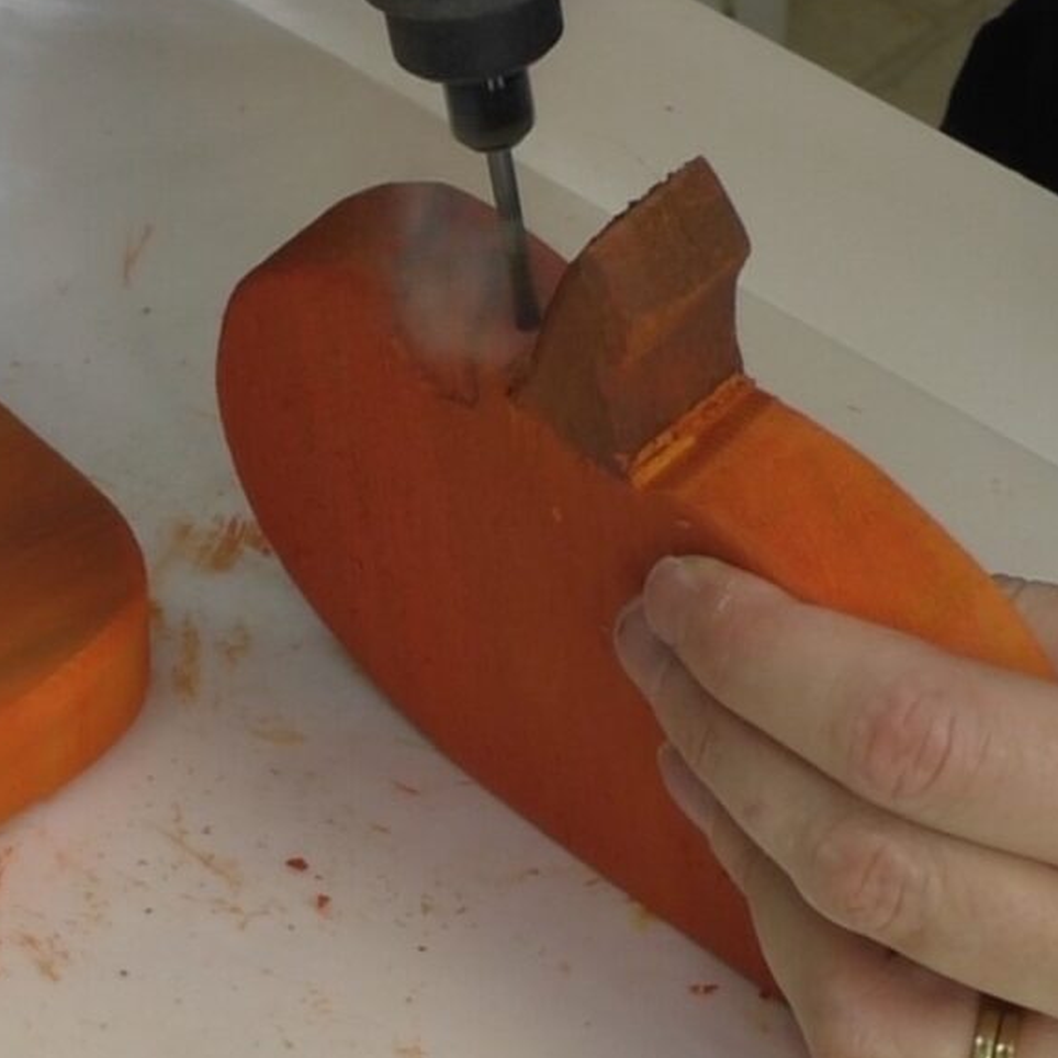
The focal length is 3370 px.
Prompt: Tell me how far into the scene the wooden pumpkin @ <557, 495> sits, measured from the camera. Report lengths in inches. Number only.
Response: 16.8

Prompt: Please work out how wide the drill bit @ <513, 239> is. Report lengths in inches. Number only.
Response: 0.1

